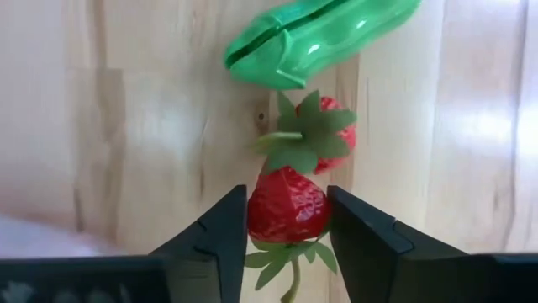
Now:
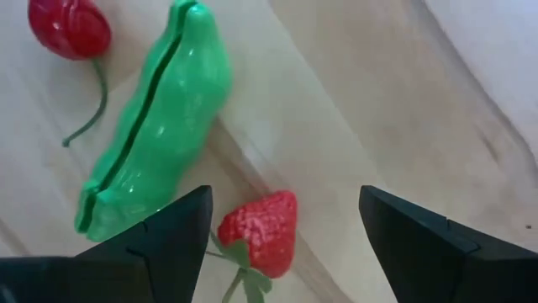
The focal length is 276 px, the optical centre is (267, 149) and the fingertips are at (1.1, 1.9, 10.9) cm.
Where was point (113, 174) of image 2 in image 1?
[297, 27]
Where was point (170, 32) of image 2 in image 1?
out of view
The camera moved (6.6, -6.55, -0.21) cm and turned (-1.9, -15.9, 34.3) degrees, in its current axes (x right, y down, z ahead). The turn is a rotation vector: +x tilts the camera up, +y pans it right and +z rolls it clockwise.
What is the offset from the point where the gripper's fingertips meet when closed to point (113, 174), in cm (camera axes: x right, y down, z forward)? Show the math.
In image 1: (297, 27)
Lens distortion: small
Without the rotation = (297, 27) rotated by (1.9, 15.9, -34.3) degrees = (292, -6)
Parallax in y = -6 - 174 = -180 px
Pixels from centre = -6 - 149 = -155 px
Depth = (focal length × move down - pixels from centre × move ahead) / parallax = (276 × (-6.55) - (-155) × (-0.21)) / (-180) = (-1807.8 - 32.55) / (-180) = -1840.35 / (-180) = 10.2 cm
Right of the camera = (x - centre x) × depth / focal length = (113 - 267) × 10.2 / 276 = -5.7 cm
Down from the camera = (y - centre y) × depth / focal length = (174 - 149) × 10.2 / 276 = 0.9 cm
From the fingertips = (right, down, depth) - fingertips = (-5.7, 0.9, 10.2) - (1.1, 1.9, 10.9) = (-6.8, -1.0, -0.7) cm
If I closed now, would that point be between the fingertips? no
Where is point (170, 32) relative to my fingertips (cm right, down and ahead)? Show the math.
In image 1: out of view, so can't triangulate
Depth by eye ≈ 9.2 cm
Right of the camera = (x - centre x) × depth / focal length = (170 - 267) × 9.2 / 276 = -3.2 cm
Down from the camera = (y - centre y) × depth / focal length = (32 - 149) × 9.2 / 276 = -3.9 cm
From the fingertips = (right, down, depth) - fingertips = (-3.2, -3.9, 9.2) - (1.1, 1.9, 10.9) = (-4.3, -5.8, -1.7) cm
If I closed now, would that point be between the fingertips? no
